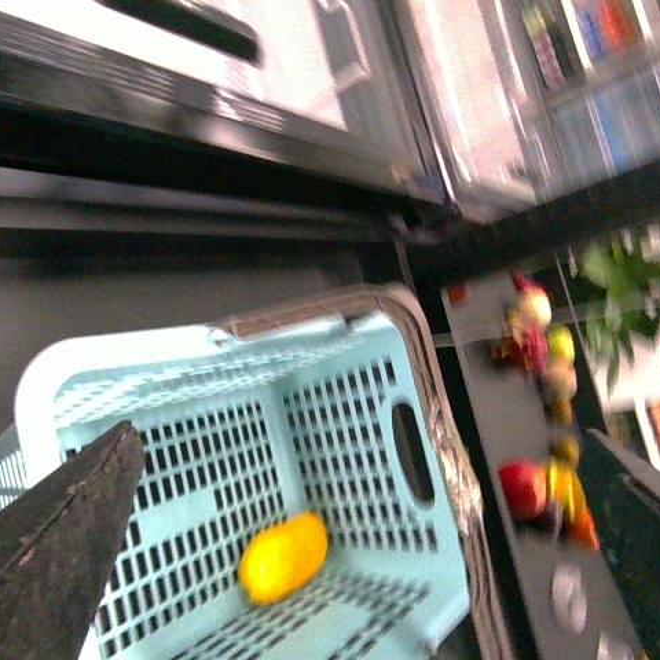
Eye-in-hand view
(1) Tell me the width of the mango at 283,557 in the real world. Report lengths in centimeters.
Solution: 6.4 centimeters.
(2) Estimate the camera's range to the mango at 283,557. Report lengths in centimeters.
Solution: 53.3 centimeters.
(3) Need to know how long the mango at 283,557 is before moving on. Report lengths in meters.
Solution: 0.104 meters.
